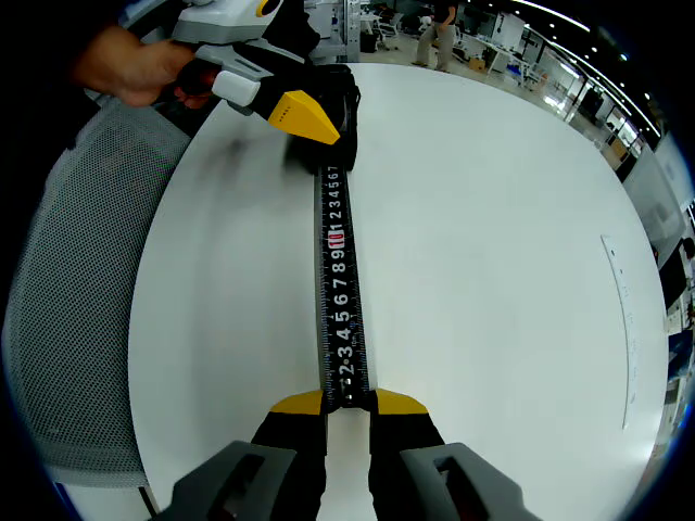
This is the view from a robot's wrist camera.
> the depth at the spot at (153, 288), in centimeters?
15.6 centimeters
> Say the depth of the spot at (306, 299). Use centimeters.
15.2 centimeters
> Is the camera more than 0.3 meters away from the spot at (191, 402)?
no
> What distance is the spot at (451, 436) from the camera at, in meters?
0.118 meters
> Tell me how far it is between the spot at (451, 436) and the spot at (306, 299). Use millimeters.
142 millimeters
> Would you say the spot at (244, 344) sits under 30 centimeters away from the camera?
yes
